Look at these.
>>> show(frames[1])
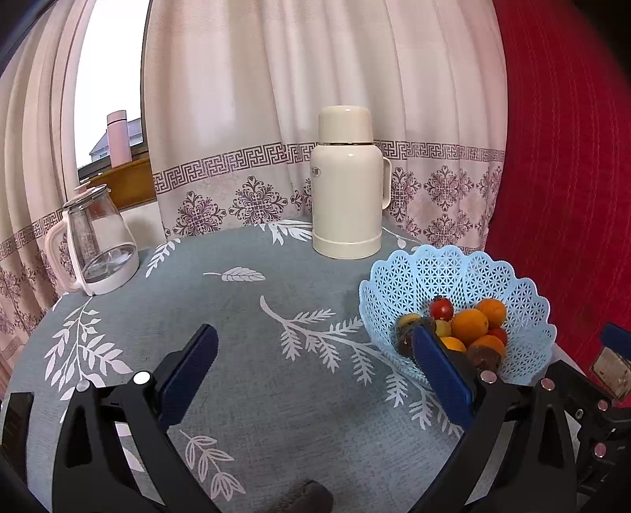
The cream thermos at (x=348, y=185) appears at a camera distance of 35 cm.
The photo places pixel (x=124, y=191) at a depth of 48 cm.
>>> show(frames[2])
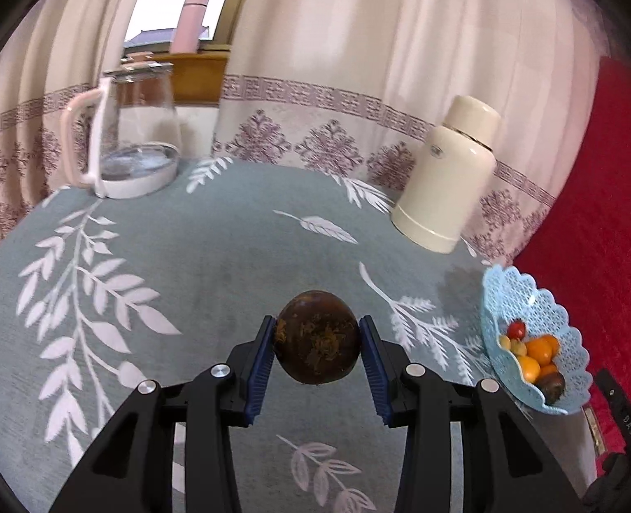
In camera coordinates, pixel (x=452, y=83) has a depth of 44 cm.
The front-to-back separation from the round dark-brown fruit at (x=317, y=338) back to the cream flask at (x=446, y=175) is 21 cm.
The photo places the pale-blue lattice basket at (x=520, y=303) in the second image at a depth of 27 cm.
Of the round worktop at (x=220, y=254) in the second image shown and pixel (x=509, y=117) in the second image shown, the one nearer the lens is the round worktop at (x=220, y=254) in the second image shown.
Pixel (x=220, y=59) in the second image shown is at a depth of 37 cm.
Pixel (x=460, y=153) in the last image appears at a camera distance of 29 cm.
